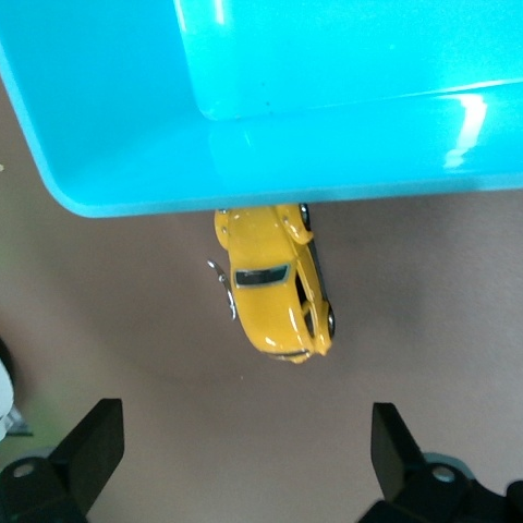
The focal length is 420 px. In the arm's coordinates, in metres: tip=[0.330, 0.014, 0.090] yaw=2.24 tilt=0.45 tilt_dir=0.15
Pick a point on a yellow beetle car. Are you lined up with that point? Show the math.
Yellow beetle car: at (277, 296)
Going straight down, the gripper lands at: (282, 330)
Gap right in the image: about -0.003 m
Gap up in the image: about 0.020 m
Image right, in the arm's axes = (cos(yaw), sin(yaw)) = (cos(2.24), sin(2.24)) = (-0.620, 0.784)
Image up, in the arm's axes = (-sin(yaw), cos(yaw)) = (-0.784, -0.620)
Move = gap right * image right + gap up * image up = -0.003 * (-0.620, 0.784) + 0.020 * (-0.784, -0.620) = (-0.014, -0.015) m
Target = tip + move = (0.330, 0.014) + (-0.014, -0.015) = (0.316, -0.001) m
Length of the move = sqrt((-0.014)^2 + (-0.015)^2) = 0.021 m
Lined up (within 0.02 m)? 0.021 >= 0.02, so no
